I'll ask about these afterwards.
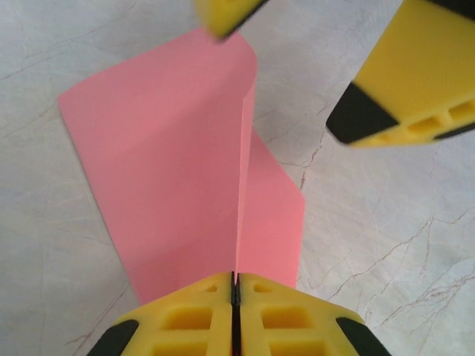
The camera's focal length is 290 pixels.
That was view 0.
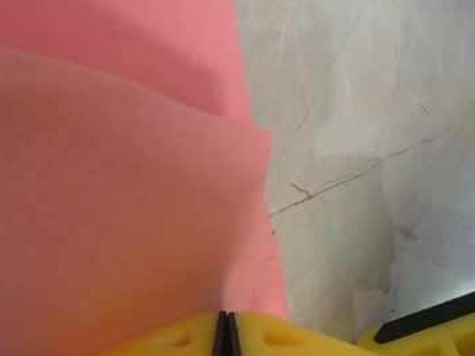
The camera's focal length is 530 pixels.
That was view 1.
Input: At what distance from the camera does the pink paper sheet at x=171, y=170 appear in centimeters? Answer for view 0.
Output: 15.0 centimetres
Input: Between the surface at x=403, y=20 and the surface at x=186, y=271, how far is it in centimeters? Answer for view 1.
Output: 7.0 centimetres
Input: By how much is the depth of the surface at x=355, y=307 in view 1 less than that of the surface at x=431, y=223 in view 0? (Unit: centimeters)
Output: 4.5 centimetres
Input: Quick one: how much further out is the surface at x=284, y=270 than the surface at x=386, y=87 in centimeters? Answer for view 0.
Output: 3.1 centimetres
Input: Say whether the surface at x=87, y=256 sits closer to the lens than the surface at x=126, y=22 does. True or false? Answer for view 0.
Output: true
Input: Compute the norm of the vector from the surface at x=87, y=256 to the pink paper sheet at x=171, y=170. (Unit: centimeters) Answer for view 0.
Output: 5.6 centimetres
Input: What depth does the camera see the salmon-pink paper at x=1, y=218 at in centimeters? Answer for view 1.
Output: 6.2 centimetres
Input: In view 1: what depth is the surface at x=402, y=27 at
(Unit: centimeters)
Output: 11.1 centimetres
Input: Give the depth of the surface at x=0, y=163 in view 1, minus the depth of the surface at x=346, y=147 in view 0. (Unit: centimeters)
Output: -13.5 centimetres
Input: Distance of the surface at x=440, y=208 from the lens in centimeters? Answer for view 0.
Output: 18.9 centimetres
